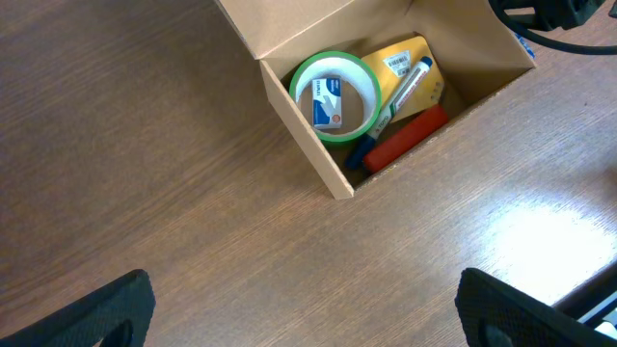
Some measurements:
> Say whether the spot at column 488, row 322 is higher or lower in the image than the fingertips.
The spot at column 488, row 322 is lower in the image.
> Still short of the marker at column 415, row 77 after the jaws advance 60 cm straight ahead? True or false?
false
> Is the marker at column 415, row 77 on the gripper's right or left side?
Right, that's it.
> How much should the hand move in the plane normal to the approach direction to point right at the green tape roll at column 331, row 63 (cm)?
Move 2 cm to the right and 3 cm up.
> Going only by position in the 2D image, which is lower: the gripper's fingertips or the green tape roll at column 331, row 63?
In the 2D image, the gripper's fingertips appear lower than the green tape roll at column 331, row 63.
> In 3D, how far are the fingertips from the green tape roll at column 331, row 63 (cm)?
That's about 26 cm.
